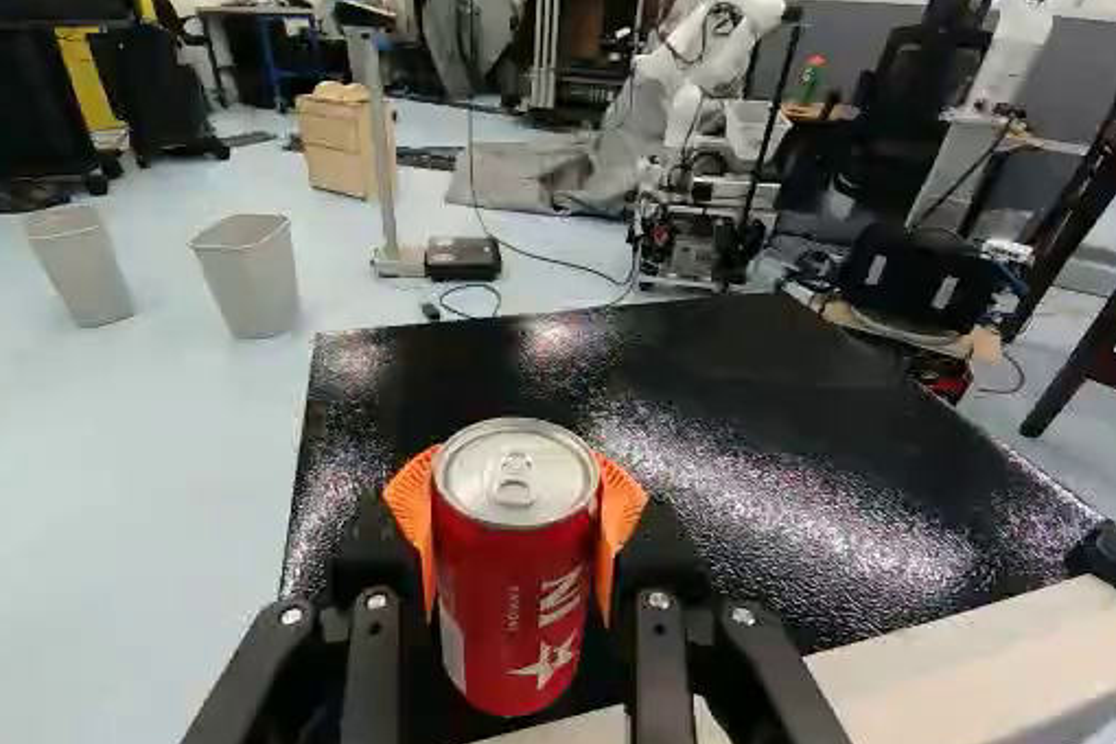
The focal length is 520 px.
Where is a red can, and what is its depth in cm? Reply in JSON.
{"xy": [513, 480], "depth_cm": 17.0}
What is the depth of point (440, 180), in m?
3.756
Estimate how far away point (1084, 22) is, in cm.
220.4
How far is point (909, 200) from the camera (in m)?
2.049
